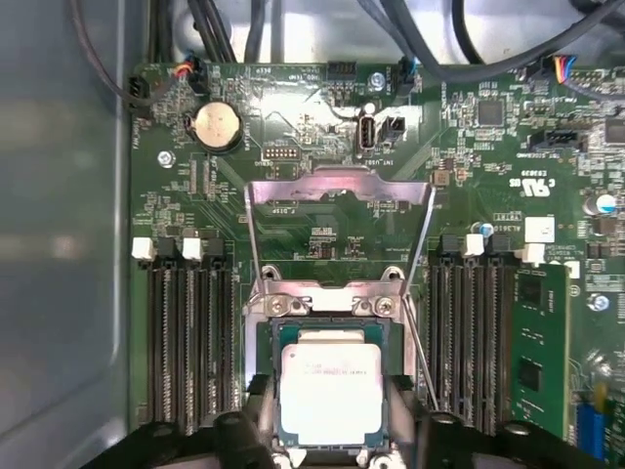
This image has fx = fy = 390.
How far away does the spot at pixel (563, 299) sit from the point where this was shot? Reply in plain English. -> I'd estimate 14.0 cm.
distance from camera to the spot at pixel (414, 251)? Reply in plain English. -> Maybe 17.3 cm.
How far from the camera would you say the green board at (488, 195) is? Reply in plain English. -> The green board at (488, 195) sits about 17.4 cm away.
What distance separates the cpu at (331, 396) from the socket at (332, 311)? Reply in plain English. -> The distance is about 3.6 cm.
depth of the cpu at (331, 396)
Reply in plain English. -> Roughly 16.4 cm.
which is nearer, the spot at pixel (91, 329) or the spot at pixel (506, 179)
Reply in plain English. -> The spot at pixel (91, 329) is nearer the lens.
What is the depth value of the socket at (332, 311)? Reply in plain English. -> About 17.1 cm from the camera.
